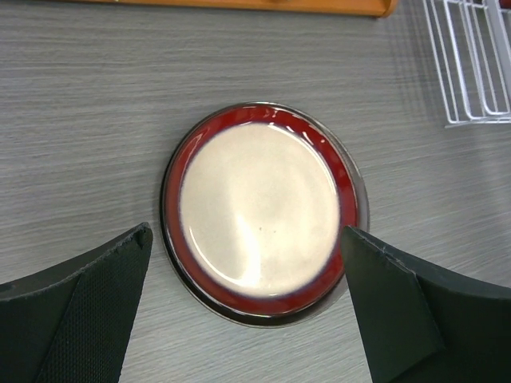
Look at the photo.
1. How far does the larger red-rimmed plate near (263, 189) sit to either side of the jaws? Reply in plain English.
The lateral shift required before the jaws line up with the larger red-rimmed plate near (263, 189) is 0.5 in to the right.
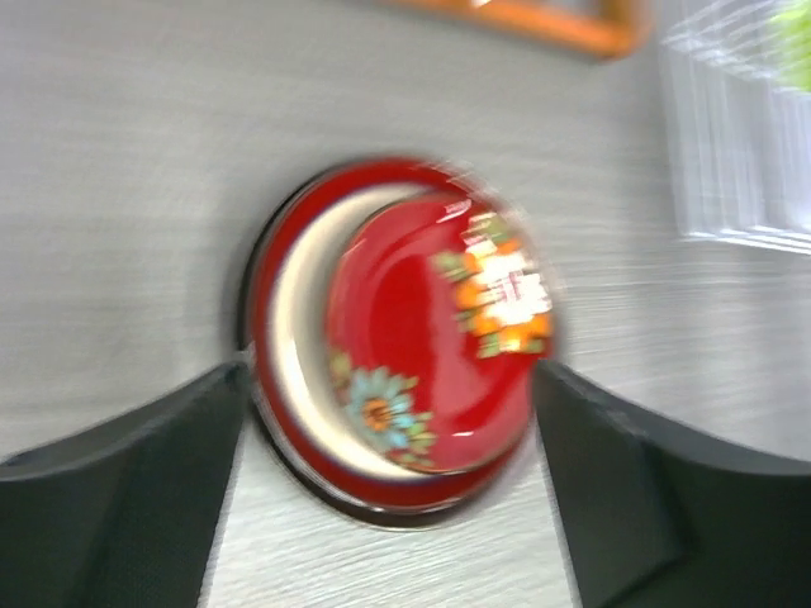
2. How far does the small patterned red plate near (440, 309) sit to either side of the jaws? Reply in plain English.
The lateral shift required before the jaws line up with the small patterned red plate near (440, 309) is 1.0 in to the right.
